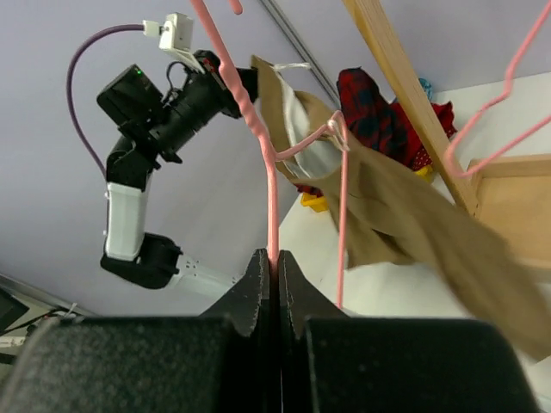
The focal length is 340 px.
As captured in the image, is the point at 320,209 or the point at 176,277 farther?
the point at 320,209

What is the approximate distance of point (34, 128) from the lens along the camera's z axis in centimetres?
73.5

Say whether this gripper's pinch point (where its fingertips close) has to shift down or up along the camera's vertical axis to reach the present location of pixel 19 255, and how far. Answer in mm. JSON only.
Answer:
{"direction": "down", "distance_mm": 81}

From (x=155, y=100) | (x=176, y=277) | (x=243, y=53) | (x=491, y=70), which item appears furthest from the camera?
(x=243, y=53)

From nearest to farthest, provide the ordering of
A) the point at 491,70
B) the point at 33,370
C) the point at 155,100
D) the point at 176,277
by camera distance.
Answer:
the point at 33,370 < the point at 155,100 < the point at 176,277 < the point at 491,70

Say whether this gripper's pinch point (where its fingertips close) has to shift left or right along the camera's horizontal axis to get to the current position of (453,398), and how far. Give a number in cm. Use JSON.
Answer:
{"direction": "right", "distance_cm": 1.7}

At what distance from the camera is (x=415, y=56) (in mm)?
933

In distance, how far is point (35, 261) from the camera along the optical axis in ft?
2.510

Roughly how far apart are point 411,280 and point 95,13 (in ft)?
3.065

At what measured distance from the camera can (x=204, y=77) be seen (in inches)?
18.01

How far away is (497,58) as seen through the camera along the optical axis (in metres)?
0.817

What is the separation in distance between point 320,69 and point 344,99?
31.2 cm

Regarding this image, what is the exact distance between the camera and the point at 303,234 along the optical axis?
101.3 cm

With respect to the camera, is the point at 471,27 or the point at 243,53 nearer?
the point at 471,27

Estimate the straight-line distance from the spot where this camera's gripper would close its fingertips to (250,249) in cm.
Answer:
97.5

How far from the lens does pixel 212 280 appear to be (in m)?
0.693

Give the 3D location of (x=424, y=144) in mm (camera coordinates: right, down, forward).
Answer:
(241, -109, 554)

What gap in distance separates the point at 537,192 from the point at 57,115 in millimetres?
1019

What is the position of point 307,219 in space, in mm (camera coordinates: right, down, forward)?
(89, 30, 1043)

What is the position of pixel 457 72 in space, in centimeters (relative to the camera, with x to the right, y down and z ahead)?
(48.5, -37.4, 90.6)

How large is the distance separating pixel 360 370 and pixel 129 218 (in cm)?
57.2

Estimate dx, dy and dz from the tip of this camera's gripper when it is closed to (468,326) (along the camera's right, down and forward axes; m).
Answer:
(0.021, -0.008, -0.116)

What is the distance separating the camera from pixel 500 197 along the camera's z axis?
2.206 ft

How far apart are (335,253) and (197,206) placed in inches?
16.45

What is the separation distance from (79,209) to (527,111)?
3.519 ft

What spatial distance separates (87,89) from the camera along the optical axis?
0.785 metres

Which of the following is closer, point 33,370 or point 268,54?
point 33,370
